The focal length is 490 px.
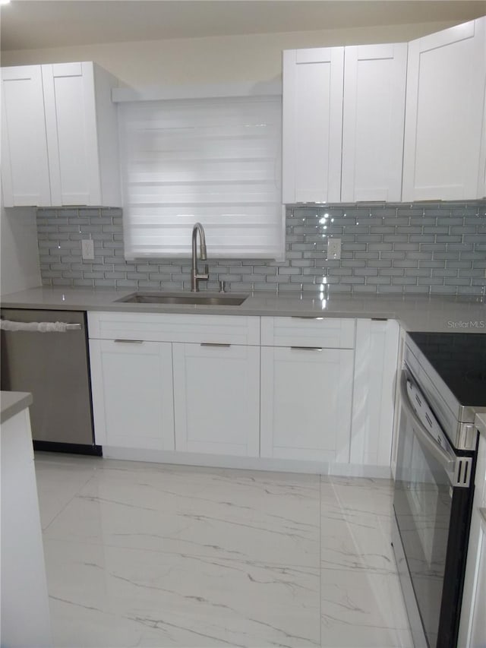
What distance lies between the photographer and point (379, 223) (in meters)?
2.80

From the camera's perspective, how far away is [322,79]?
2.42 m

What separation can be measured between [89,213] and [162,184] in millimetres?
516

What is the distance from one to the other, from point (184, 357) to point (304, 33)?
1913 millimetres

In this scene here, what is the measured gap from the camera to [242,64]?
110 inches

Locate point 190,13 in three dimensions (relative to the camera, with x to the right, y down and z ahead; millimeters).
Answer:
(-268, -1576, 2465)

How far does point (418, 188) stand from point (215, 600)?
6.77 feet

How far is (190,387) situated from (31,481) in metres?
1.39

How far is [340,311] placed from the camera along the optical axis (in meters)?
2.36

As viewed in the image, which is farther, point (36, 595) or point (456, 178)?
point (456, 178)

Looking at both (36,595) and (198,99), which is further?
(198,99)

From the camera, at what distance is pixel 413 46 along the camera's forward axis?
7.66ft

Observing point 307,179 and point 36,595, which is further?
point 307,179

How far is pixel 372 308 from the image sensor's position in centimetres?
244

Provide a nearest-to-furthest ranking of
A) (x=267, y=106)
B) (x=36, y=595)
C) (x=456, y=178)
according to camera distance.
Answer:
(x=36, y=595) < (x=456, y=178) < (x=267, y=106)

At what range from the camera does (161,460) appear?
2729 mm

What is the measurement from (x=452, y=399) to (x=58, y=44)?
9.79 feet

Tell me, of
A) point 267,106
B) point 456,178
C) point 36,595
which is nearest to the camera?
point 36,595

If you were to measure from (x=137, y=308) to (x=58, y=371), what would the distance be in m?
0.60

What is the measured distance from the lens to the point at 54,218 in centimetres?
316

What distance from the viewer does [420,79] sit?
235 centimetres

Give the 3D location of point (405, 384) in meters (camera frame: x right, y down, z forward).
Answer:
(0.60, 0.22, 1.78)

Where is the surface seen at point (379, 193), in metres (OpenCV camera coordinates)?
(0.70, -0.67, 2.49)
